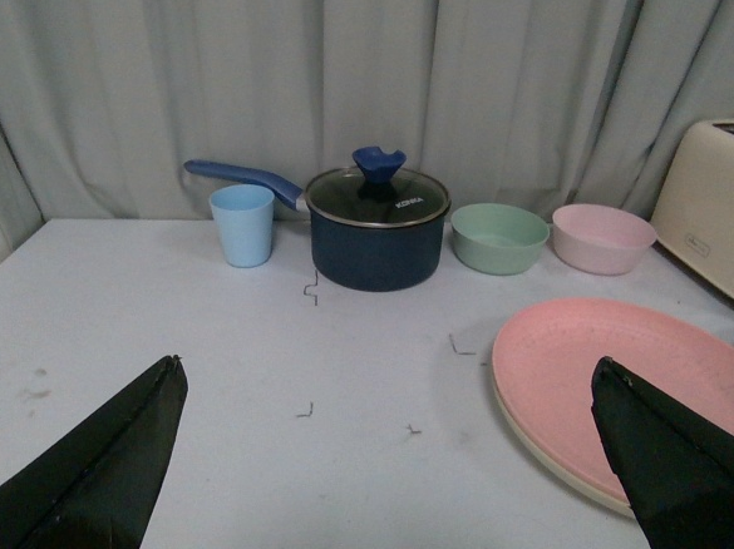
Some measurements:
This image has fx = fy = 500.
Q1. At what distance from the camera does the pink plate located at (551, 345) appear?
A1. ~480 mm

Q2. How much left-right adjustment before the fingers are lined up with the pink plate located at (551, 345)?
A2. Right by 203 mm

